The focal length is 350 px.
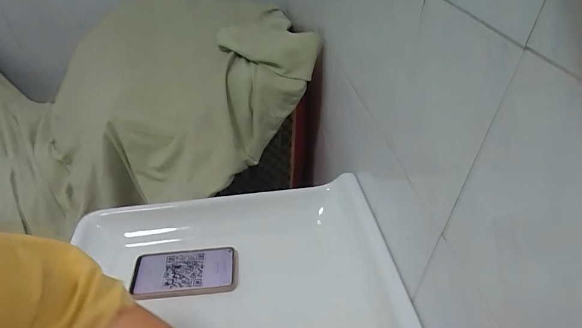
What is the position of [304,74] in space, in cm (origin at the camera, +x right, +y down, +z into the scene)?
(2.8, -18.6, 73.1)

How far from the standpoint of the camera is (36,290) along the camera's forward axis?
27.3 centimetres

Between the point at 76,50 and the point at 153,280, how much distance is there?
4.002 feet

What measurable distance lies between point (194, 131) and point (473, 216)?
596mm

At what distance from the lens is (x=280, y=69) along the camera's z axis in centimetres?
76.7

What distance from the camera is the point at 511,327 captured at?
0.357 meters

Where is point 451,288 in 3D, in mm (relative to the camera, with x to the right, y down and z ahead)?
(177, 137, 388)

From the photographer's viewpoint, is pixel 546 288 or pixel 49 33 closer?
pixel 546 288

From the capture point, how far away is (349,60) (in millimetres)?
1143

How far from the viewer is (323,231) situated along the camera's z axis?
2.005 ft

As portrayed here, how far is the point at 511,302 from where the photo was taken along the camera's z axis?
0.355 meters

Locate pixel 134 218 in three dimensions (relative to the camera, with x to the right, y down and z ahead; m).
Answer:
(-0.264, 0.093, 0.595)

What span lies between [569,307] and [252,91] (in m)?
0.654

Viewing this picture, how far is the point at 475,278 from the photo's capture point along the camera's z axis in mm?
369

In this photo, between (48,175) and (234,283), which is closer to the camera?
(234,283)

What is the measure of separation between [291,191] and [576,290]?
0.415m

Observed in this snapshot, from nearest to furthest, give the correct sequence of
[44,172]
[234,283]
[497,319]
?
1. [497,319]
2. [234,283]
3. [44,172]

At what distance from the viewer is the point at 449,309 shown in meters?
0.393

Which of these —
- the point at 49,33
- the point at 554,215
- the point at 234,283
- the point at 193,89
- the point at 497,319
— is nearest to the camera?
the point at 554,215

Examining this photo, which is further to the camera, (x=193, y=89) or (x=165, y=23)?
(x=165, y=23)

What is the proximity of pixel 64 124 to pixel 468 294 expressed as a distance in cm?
113.3

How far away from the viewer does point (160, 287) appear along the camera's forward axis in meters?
0.525

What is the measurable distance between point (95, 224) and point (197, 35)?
650 millimetres
